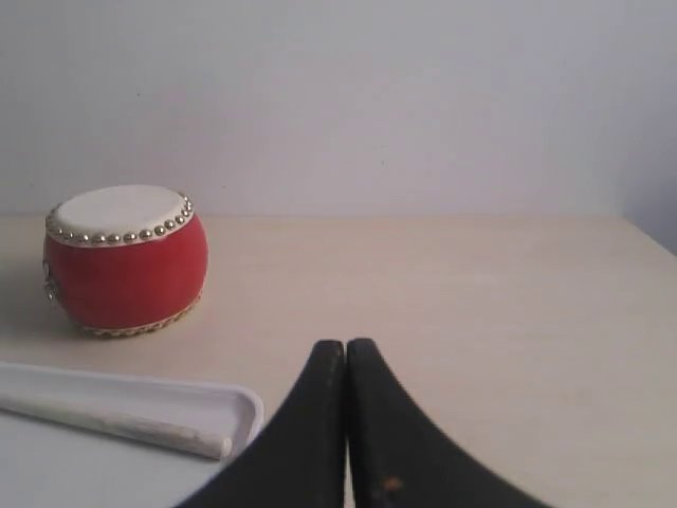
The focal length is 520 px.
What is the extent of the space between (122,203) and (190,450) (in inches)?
8.90

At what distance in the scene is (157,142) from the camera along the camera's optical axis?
2.186 ft

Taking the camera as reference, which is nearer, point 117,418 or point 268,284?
point 117,418

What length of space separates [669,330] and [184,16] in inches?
23.56

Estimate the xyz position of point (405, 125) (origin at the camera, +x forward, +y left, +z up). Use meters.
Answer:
(0.659, -0.087, 0.136)

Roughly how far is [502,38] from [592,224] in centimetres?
27.6

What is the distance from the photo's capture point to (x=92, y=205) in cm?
45.7

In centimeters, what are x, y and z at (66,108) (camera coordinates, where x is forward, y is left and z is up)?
(64.8, 33.3, 15.3)

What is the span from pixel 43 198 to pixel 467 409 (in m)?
0.603

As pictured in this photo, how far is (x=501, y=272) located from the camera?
0.578m

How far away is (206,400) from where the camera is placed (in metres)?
0.385

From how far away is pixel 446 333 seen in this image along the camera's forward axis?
0.470m

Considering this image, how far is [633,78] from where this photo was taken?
0.635 m

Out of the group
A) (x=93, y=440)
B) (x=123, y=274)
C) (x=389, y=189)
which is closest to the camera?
(x=93, y=440)

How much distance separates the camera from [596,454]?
355 millimetres

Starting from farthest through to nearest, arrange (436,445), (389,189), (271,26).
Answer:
(389,189) → (271,26) → (436,445)

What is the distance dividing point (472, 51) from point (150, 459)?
0.534m

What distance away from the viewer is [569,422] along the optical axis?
38.0cm

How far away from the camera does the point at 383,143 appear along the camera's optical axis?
0.669 meters

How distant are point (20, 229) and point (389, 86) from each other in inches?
19.18

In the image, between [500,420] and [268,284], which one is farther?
[268,284]

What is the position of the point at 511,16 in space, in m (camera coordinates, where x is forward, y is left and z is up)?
(0.601, -0.199, 0.247)

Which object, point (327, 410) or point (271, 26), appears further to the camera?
point (271, 26)
